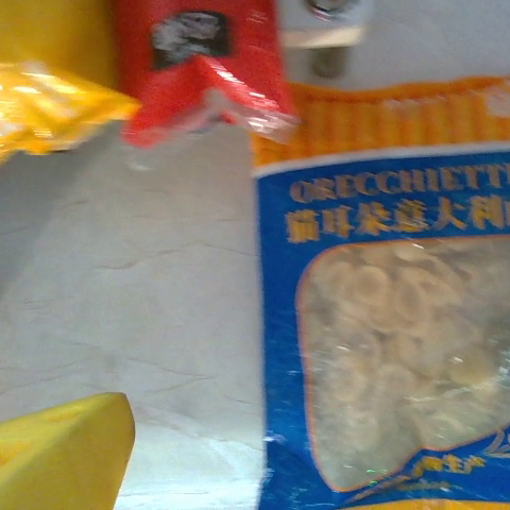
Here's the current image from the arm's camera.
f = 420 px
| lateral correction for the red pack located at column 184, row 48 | left |
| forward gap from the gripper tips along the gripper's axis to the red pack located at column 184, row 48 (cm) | 12.1 |
